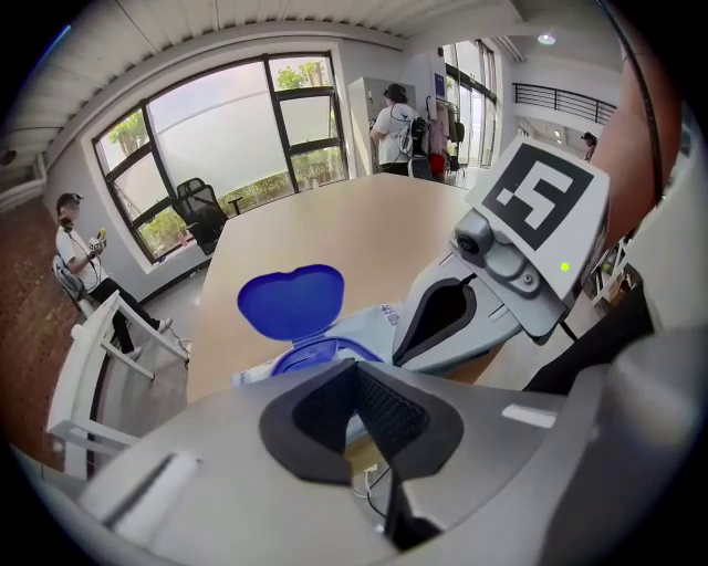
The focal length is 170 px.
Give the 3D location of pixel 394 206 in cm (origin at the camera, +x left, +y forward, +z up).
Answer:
(-15.0, 53.9, 25.0)

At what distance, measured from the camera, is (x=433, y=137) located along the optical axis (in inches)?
96.74

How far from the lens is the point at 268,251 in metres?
0.405

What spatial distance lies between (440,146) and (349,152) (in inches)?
72.11

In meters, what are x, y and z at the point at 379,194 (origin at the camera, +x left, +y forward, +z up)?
(-0.123, 0.655, 0.358)

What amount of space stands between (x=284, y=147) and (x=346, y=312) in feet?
9.922

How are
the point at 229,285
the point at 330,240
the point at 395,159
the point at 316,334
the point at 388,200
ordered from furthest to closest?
the point at 395,159 → the point at 388,200 → the point at 330,240 → the point at 229,285 → the point at 316,334

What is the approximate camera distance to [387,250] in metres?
0.349

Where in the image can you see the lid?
(291, 301)

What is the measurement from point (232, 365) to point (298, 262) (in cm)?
23.3

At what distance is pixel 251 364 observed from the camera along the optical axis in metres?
0.190

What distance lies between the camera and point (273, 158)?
2.211 metres

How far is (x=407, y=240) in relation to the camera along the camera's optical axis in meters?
0.371

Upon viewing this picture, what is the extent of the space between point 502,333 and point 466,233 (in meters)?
0.073

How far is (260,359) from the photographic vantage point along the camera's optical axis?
19.5cm

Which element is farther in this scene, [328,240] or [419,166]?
[419,166]

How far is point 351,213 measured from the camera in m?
0.522

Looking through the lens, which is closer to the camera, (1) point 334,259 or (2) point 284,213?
(1) point 334,259
